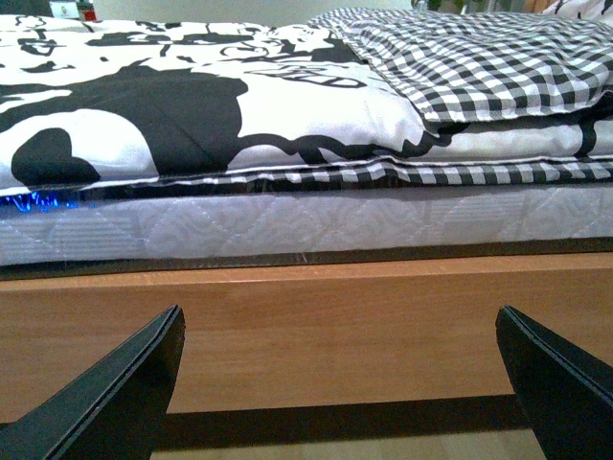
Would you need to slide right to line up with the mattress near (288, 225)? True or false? false
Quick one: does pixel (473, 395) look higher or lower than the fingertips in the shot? lower
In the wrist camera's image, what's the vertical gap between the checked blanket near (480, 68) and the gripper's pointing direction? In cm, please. 2.9 centimeters up
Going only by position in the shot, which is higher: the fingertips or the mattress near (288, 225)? the mattress near (288, 225)
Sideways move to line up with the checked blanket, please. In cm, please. 14.4 centimeters right
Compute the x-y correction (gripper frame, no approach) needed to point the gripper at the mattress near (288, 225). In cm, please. 2.2 centimeters left, 7.5 centimeters down
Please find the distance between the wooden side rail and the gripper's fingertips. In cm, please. 22.9 centimeters
